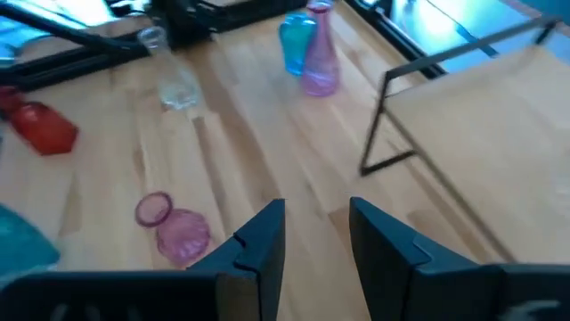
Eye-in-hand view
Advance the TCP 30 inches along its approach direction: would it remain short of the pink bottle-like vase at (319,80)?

Nope.

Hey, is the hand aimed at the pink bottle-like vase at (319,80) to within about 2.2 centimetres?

Nope.

